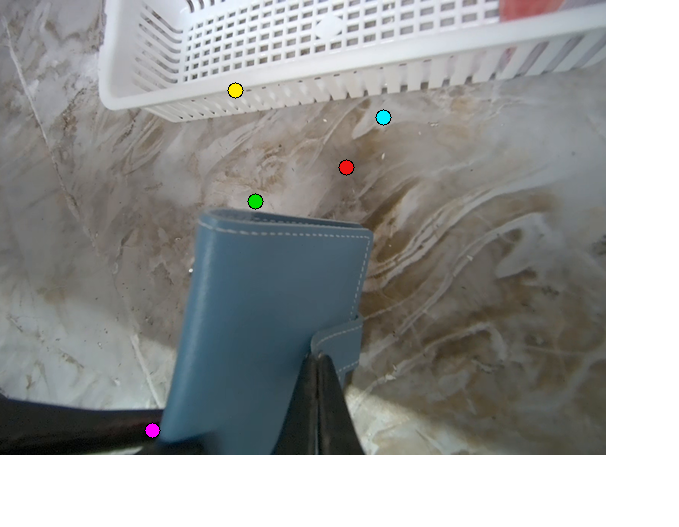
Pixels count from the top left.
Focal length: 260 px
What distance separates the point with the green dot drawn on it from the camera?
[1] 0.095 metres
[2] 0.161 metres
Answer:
2
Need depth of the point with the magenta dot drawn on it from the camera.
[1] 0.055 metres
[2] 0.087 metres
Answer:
2
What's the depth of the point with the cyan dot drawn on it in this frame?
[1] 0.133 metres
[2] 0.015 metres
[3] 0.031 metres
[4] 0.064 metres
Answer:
1
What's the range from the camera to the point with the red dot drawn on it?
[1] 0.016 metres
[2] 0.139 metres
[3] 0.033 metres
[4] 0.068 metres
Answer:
2
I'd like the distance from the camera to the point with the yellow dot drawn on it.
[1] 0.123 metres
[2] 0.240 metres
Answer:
1
